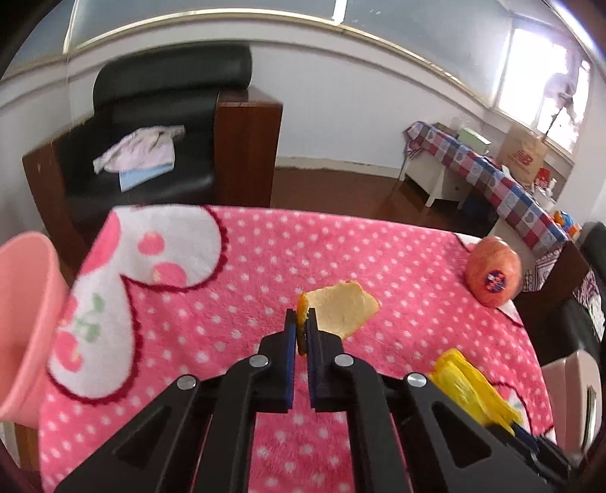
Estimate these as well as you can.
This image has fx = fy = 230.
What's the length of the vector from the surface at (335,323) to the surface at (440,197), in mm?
Estimated: 1715 millimeters.

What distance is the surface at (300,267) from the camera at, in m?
0.211 meters from the camera.

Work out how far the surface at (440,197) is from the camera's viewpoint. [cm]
145.3 centimeters from the camera.

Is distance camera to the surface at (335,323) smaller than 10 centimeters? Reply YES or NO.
NO

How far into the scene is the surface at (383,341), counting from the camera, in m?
It's roughly 0.175 meters from the lens.

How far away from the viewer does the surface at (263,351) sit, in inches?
Estimated at 3.4 inches.

